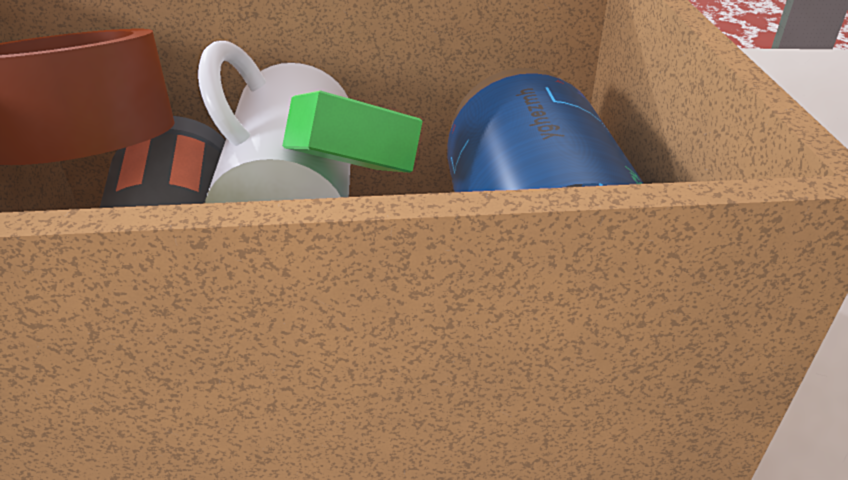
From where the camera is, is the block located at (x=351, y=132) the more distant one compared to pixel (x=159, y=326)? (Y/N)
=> Y
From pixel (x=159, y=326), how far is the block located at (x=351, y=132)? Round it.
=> 12 cm
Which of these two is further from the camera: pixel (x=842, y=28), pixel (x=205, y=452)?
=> Pixel (x=842, y=28)
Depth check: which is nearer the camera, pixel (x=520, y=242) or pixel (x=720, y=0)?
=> Pixel (x=520, y=242)
